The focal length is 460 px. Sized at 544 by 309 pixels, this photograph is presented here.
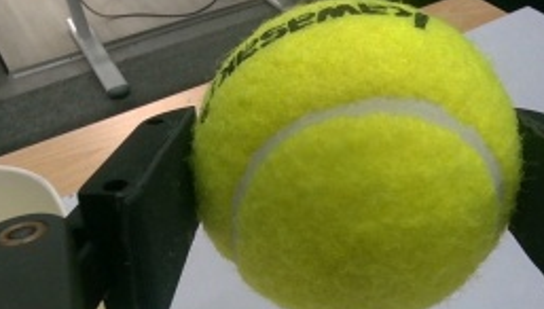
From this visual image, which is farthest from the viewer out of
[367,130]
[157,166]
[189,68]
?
[189,68]

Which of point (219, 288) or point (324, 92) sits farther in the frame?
point (219, 288)

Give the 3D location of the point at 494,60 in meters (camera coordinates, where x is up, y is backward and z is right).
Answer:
(0.110, -0.513, 0.258)

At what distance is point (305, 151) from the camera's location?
0.063 m

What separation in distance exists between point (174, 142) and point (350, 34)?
0.040m

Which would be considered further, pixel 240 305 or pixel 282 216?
pixel 240 305

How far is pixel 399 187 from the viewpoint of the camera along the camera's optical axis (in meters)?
0.061

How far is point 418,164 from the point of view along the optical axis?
0.061m

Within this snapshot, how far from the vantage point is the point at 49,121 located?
5.016 feet

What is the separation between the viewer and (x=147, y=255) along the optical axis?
0.078m

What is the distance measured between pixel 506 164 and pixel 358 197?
0.028m

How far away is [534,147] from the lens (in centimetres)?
8.6

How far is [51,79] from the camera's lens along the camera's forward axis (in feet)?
5.533

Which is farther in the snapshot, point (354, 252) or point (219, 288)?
point (219, 288)

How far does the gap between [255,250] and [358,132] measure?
2.5 centimetres

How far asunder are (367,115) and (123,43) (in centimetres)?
192.1

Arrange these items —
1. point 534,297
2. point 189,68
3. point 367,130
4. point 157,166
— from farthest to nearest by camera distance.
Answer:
point 189,68 > point 534,297 > point 157,166 > point 367,130

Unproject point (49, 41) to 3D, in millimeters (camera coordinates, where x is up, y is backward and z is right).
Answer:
(427, -1865, -836)

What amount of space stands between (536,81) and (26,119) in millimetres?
1492

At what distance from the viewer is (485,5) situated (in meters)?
0.648

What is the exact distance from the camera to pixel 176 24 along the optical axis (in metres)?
1.965

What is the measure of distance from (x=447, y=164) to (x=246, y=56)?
35 mm

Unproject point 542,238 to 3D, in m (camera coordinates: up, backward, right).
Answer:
(-0.017, -0.085, 0.054)
